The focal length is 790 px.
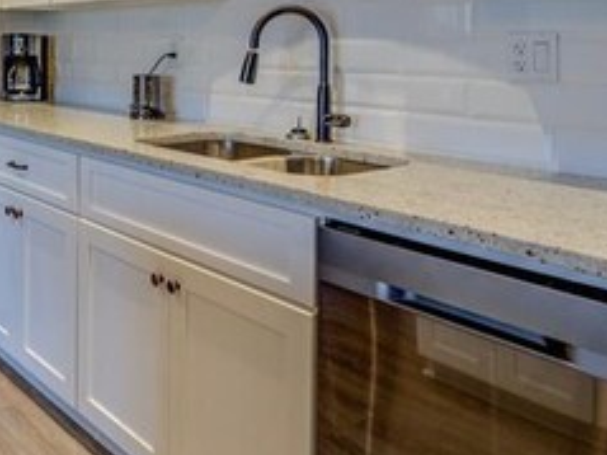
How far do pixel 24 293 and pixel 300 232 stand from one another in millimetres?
1397

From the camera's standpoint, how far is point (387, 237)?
1486 mm

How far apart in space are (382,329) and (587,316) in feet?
1.23

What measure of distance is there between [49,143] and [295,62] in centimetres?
80

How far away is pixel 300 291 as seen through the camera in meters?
1.63

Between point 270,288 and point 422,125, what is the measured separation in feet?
2.23

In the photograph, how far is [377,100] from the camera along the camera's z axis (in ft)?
7.21

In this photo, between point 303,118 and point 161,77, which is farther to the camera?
point 161,77

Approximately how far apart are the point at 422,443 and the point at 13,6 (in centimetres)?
260

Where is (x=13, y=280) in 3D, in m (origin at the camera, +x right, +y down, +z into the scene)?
(-1.01, 0.19, 2.67)

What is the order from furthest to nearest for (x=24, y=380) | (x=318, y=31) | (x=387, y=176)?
(x=24, y=380), (x=318, y=31), (x=387, y=176)

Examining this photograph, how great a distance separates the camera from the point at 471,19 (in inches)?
77.8

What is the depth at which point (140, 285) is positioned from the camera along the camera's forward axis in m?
2.07

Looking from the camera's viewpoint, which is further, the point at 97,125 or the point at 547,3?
the point at 97,125

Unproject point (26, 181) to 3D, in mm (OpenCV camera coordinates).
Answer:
(-926, -147, 2529)

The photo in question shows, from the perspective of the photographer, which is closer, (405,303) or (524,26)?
(405,303)

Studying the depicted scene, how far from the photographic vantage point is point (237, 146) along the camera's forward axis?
241cm

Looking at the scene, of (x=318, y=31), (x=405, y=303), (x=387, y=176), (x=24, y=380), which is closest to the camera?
(x=405, y=303)

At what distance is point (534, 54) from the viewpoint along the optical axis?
6.16 ft

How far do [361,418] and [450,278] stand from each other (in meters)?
0.35

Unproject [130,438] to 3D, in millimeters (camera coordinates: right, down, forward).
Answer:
(-475, 567, 2170)

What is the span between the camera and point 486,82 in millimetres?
1972

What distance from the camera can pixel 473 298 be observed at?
136 centimetres
